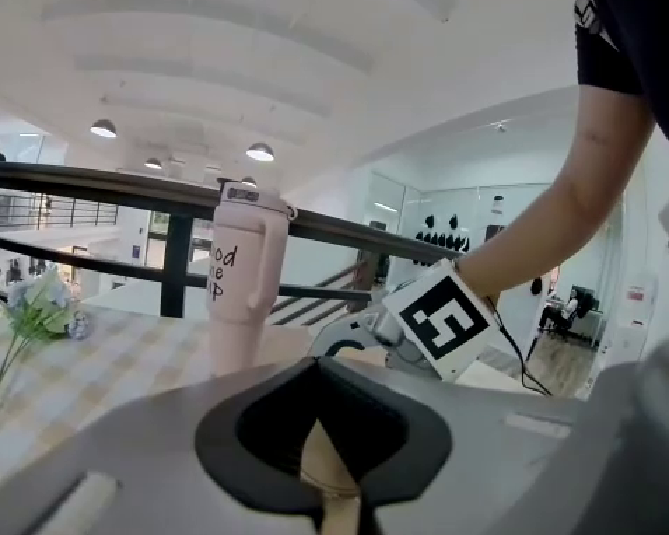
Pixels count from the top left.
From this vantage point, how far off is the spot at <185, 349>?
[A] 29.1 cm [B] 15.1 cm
A
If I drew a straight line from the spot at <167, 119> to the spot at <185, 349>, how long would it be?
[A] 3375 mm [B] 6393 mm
B
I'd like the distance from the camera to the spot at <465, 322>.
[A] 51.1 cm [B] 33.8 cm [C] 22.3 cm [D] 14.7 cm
D
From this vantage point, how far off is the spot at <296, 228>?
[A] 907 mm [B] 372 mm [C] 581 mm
C
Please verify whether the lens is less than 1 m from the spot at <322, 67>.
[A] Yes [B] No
B
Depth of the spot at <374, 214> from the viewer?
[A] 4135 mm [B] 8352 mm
A
